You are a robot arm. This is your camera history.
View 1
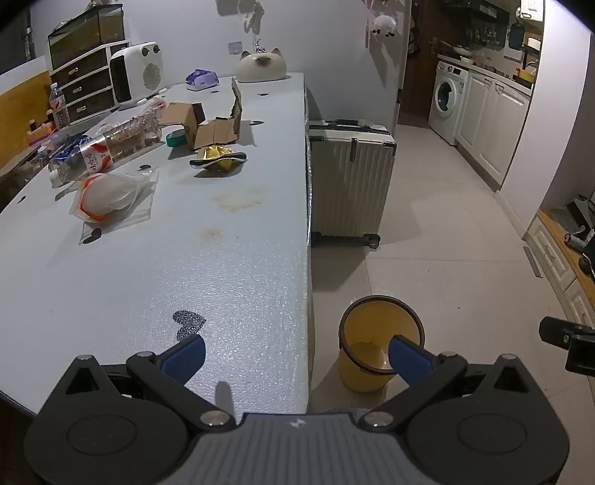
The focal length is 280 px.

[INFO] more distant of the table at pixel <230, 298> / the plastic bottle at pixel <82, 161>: the plastic bottle
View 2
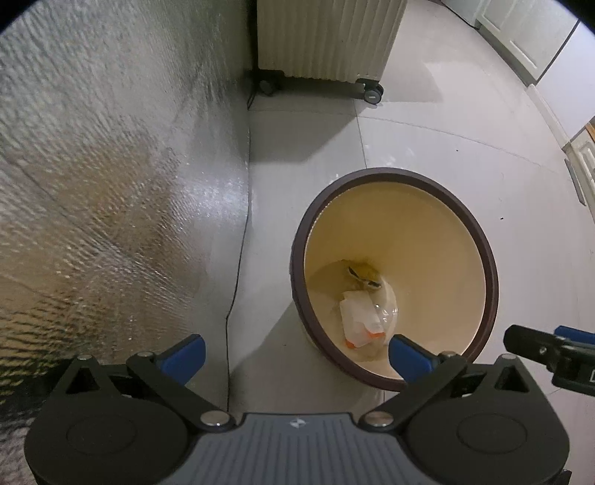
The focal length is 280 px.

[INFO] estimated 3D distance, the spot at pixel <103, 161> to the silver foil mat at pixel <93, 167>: 9 millimeters
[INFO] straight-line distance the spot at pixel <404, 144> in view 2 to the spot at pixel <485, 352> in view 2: 552 millimeters
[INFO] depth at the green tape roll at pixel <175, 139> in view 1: 402 millimeters
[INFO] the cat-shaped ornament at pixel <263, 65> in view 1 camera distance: 717 millimeters
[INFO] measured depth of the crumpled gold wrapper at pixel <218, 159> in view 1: 319 millimeters
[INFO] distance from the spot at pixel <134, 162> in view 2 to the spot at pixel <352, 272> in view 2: 439 millimeters
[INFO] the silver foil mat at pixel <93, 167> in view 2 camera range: 89 millimeters
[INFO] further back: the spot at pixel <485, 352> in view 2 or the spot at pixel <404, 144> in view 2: the spot at pixel <404, 144> in view 2
